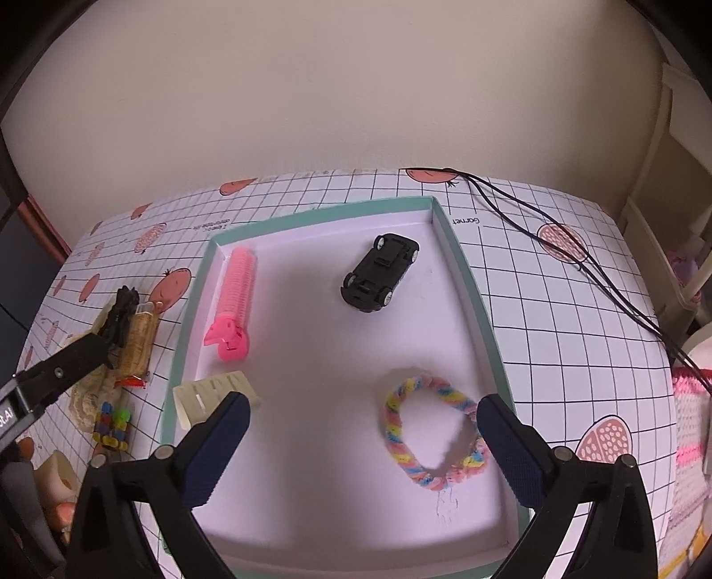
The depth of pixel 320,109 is 30.9 cm.
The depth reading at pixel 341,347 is 19.7 cm.
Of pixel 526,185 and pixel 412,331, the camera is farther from pixel 526,185.
